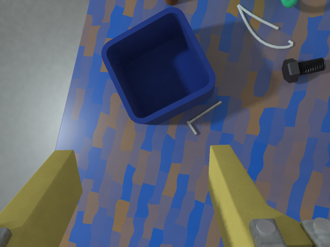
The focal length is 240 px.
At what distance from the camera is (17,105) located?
1322 mm

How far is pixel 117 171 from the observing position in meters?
0.414

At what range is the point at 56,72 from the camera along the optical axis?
1.289m

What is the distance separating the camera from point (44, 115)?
4.243 feet

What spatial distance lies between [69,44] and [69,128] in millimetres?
1010

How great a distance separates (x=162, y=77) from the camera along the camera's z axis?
1.320 feet

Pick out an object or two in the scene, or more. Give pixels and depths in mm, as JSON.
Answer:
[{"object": "hex key", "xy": [201, 115], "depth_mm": 387}, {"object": "bin", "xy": [159, 68], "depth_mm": 404}, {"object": "bolt", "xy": [301, 68], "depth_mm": 347}]

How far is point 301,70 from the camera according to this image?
0.348m

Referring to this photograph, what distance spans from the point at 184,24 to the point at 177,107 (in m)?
0.109

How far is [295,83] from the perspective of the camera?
370 mm

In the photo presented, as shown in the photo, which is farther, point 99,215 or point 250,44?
point 99,215

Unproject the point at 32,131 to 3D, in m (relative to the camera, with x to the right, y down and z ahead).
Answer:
(-0.716, 0.043, 1.303)

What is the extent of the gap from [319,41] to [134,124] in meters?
0.316

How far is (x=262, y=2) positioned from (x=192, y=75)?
6.18 inches

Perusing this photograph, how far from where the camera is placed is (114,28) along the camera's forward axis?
42.2cm

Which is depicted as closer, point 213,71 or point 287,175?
point 213,71

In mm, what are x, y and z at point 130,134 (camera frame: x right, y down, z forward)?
(-59, 18, 412)
